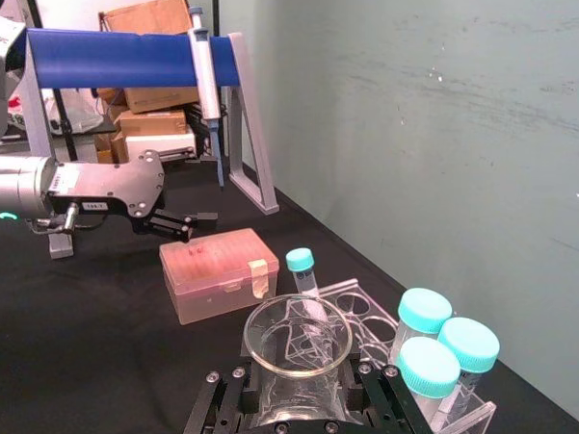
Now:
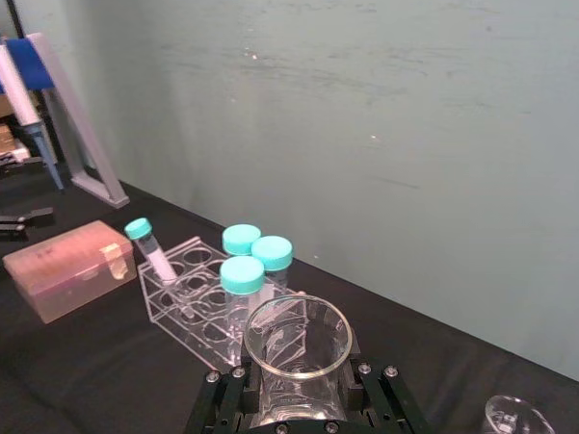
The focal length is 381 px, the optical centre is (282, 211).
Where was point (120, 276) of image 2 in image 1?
[260, 295]
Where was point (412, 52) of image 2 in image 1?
out of view
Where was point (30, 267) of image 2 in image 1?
[181, 263]
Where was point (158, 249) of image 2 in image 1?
[315, 287]
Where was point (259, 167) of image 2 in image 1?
[413, 199]
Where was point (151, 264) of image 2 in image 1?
[302, 298]
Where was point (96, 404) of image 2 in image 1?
out of view
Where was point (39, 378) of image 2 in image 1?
[165, 387]
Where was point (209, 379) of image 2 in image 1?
on the gripper
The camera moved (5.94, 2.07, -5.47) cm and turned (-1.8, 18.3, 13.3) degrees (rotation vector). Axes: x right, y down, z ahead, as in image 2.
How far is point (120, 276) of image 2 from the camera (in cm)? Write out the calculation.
Match in image 1: (260, 295)
Lens distortion: small
Corrected for the turn = (260, 295) rotated by (1.8, -18.3, -13.3) degrees = (153, 305)
Shift in x = 153 - 120 = 33 px
Pixels from centre = 153 - 282 = -129 px
Depth = (focal length * move right - pixels from centre * move ahead) / shift = (381 * 5.94 - (-129) * (-5.47)) / 33 = (2263.14 - 705.63) / 33 = 1557.51 / 33 = 47.2 cm
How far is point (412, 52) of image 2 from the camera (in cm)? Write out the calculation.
Match in image 1: out of view, so can't triangulate
Depth ≈ 65.5 cm
